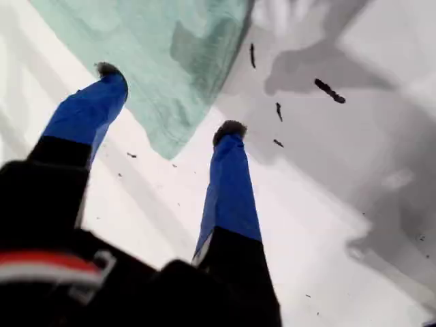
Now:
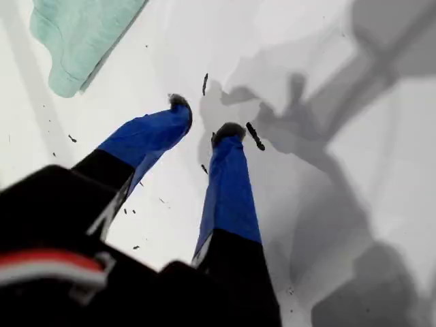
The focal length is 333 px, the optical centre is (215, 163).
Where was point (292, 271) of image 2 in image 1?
[423, 218]
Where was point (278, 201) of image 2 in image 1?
[377, 147]
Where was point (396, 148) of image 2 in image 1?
out of view
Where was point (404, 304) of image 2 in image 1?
out of view
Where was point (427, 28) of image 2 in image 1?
out of view
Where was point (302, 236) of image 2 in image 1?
[422, 174]
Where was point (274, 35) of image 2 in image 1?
out of view
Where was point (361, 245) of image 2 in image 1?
out of view
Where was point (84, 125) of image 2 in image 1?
[145, 151]
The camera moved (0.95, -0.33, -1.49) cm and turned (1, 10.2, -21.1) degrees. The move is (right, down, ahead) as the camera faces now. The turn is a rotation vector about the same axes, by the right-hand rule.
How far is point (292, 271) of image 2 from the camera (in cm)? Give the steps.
Match in image 1: (423, 218)
Lens distortion: small
With the camera's turn undone = (423, 218) rotated by (-1, -10.2, 21.1) degrees = (319, 275)
Disparity in x = 319 − 292 = 27 px
Pixels from centre = 319 − 215 = 104 px
Depth = (focal length × move right − pixels from centre × move ahead) / disparity = (333 × 0.95 − 104 × (-1.49)) / 27 = (316.35 − (-154.96)) / 27 = 471.31 / 27 = 17.5 cm
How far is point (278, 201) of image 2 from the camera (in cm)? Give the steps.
Match in image 1: (377, 147)
Lens distortion: small
With the camera's turn undone = (377, 147) rotated by (-1, -10.2, 21.1) degrees = (304, 199)
Disparity in x = 304 − 278 = 26 px
Pixels from centre = 304 − 215 = 89 px
Depth = (focal length × move right − pixels from centre × move ahead) / disparity = (333 × 0.95 − 89 × (-1.49)) / 26 = (316.35 − (-132.61)) / 26 = 448.96 / 26 = 17.3 cm
